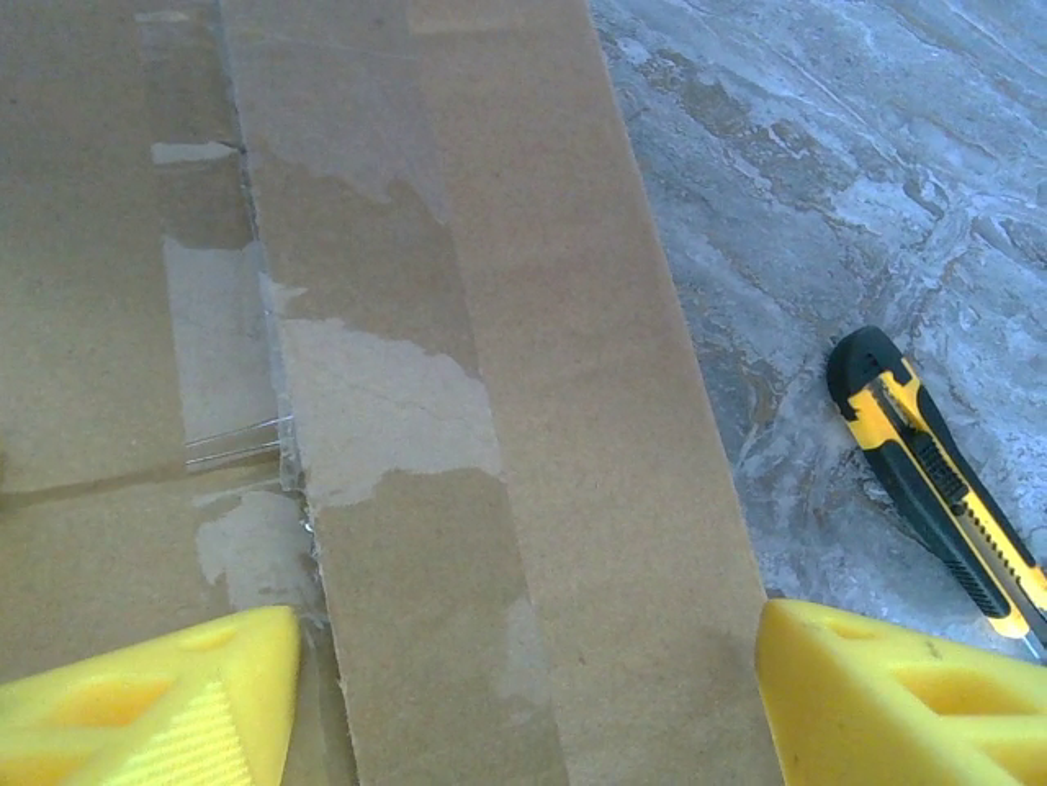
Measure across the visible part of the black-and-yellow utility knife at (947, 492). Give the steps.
Physical size ≈ 3.6 cm
Opposite edges: (905, 520), (975, 475)
Size in pixels = √((975 − 905)² + (520 − 475)²) = 83 px
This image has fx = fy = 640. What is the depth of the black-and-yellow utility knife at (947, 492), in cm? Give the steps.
Distance from the camera = focal length × physical size / size in pixels = 640 × 3.6 / 83 = 27.8 cm
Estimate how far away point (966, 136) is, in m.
0.337
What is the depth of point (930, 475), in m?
0.272
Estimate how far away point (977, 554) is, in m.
0.270
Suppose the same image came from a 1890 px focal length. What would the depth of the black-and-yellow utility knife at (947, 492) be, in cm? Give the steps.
Distance from the camera = focal length × physical size / size in pixels = 1890 × 3.6 / 83 = 82.0 cm
